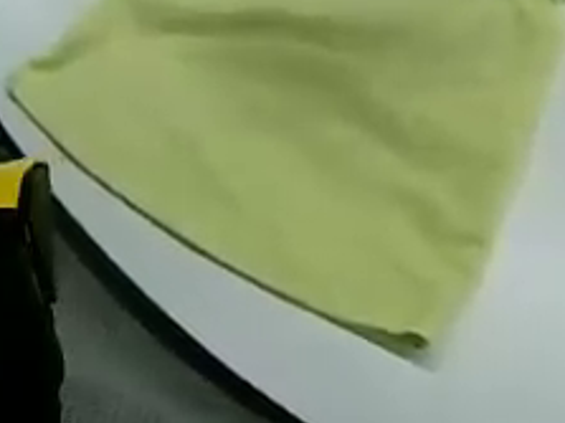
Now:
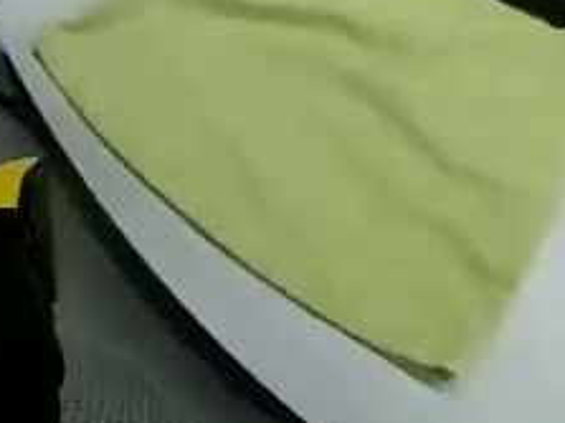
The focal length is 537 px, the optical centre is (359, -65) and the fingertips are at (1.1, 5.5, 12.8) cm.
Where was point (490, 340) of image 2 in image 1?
[461, 303]
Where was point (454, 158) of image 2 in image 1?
[411, 130]
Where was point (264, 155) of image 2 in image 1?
[226, 153]
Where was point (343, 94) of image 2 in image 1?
[299, 88]
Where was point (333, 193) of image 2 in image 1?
[293, 179]
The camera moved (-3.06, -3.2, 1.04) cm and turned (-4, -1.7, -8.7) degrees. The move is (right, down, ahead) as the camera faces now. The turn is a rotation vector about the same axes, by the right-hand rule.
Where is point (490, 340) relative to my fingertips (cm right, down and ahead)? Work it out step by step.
Match in image 1: (461, 303)
Lens distortion: too large to triangulate
Estimated depth ≈ 17.7 cm
Right of the camera ≈ 5.6 cm
Down from the camera ≈ 17.5 cm
From the fingertips = (right, down, depth) - fingertips = (5.6, 17.5, 17.7) - (1.1, 5.5, 12.8) = (4.5, 12.0, 4.9) cm
Between the fingers? no
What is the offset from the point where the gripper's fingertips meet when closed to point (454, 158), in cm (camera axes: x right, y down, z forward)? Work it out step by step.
Match in image 1: (411, 130)
Lens distortion: too large to triangulate
Estimated depth ≈ 26.4 cm
Right of the camera ≈ 5.1 cm
Down from the camera ≈ 11.8 cm
From the fingertips = (right, down, depth) - fingertips = (5.1, 11.8, 26.4) - (1.1, 5.5, 12.8) = (4.0, 6.3, 13.6) cm
Between the fingers? no
